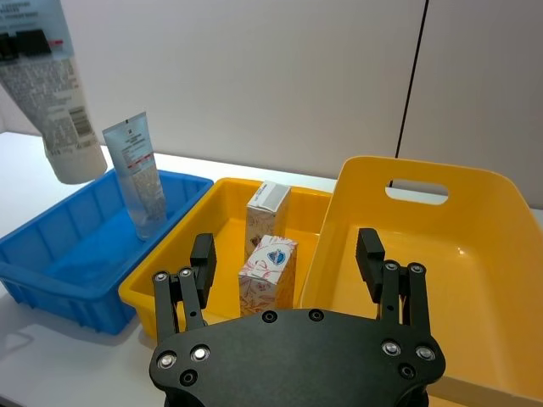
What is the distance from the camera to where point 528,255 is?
1.085ft

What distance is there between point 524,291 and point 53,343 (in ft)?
1.614

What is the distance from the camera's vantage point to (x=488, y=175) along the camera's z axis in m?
0.396

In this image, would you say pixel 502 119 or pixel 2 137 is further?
pixel 2 137

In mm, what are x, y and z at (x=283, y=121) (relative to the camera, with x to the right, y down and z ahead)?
(19, -142, 590)

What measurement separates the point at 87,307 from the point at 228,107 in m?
0.406

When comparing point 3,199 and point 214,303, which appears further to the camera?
point 3,199

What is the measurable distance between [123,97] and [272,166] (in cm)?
34.0

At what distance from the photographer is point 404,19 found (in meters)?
0.444

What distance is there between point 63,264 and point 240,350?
452 millimetres

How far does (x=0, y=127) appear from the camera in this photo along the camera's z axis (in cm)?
87.0

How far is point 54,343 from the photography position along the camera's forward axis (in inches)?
14.05

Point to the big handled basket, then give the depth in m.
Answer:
(441,246), 0.462 m

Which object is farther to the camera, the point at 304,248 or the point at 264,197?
the point at 304,248

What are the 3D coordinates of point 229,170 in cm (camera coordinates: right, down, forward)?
(-8.6, -6.2, 66.3)

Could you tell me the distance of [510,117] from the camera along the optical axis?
0.465 metres

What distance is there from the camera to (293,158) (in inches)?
24.68

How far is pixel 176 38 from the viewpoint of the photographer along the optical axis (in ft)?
1.865
